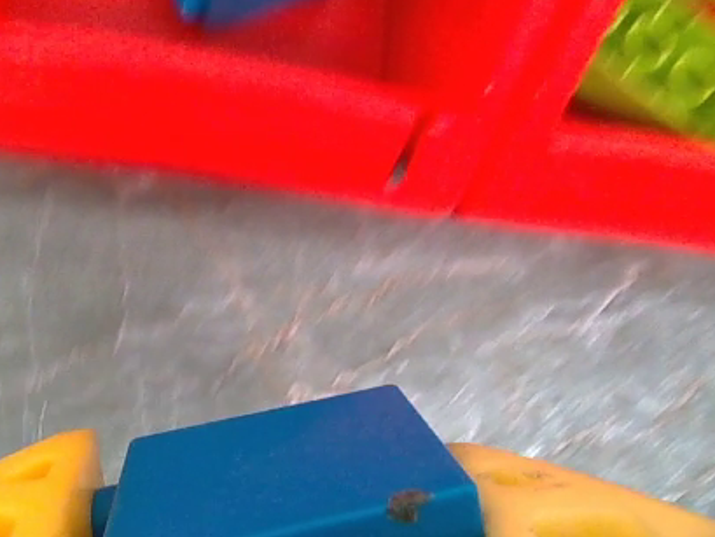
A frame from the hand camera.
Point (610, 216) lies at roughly 16.7 centimeters from the camera.
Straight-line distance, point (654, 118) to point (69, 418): 16.8 centimeters.
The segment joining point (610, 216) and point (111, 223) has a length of 12.0 centimeters.
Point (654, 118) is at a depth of 19.0 centimeters.
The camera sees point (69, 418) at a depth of 15.8 centimeters.
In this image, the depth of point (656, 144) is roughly 15.8 centimeters.
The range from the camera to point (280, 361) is 17.5 centimeters.
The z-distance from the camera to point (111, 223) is 16.4 centimeters.
